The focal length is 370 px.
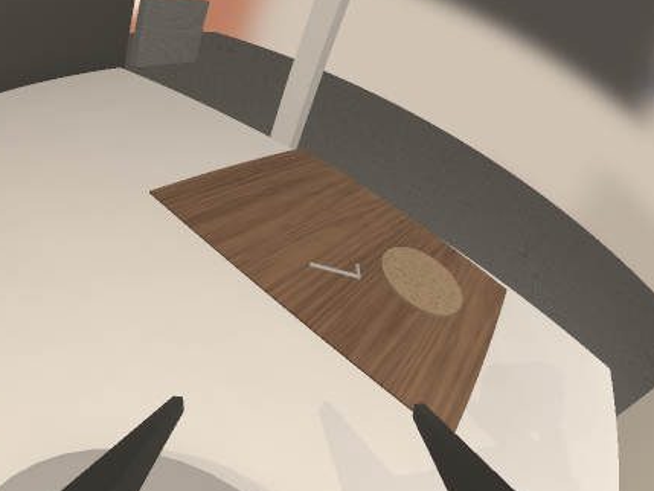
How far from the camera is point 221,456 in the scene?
18.2cm

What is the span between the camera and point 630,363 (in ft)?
6.073

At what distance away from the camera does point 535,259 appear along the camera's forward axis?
2354 millimetres

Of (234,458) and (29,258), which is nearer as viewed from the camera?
(234,458)

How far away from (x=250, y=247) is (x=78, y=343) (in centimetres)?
17.4

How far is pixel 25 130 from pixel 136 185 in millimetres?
226

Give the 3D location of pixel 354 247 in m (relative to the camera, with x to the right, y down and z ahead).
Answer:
(0.029, 0.002, 0.391)

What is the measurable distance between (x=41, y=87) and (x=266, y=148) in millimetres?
443

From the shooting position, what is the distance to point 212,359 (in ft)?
0.762

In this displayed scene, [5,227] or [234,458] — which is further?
[5,227]

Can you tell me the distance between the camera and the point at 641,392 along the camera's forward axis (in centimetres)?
164.4

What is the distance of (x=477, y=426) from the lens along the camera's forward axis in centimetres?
26.4

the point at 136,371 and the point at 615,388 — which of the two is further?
the point at 615,388

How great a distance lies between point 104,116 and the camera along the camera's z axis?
0.450 m

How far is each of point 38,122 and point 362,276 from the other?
0.484 m

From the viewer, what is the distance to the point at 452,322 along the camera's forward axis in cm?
35.3

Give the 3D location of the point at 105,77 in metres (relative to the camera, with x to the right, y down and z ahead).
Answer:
(-0.422, -0.344, 0.582)

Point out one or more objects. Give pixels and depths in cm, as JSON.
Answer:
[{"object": "coaster", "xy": [421, 282], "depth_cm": 37.9}, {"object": "hex key", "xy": [339, 272], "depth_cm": 34.5}]
